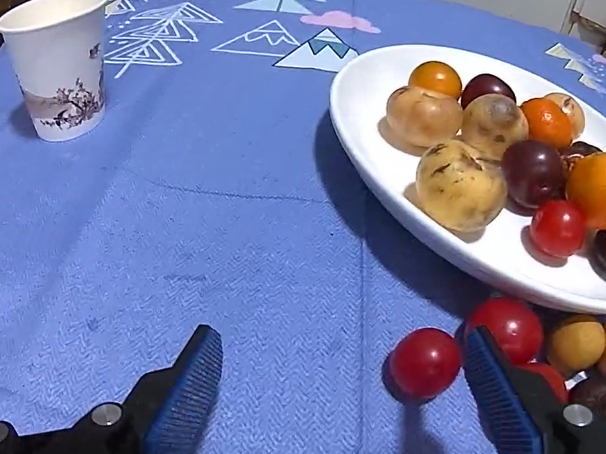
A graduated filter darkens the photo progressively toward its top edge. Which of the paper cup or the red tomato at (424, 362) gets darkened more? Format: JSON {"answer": "the paper cup"}
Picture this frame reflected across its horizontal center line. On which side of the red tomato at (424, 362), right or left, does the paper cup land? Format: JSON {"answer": "left"}
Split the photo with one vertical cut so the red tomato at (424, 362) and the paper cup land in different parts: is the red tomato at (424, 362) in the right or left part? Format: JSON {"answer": "right"}
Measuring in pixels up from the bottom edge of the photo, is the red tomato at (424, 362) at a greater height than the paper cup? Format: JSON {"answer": "no"}
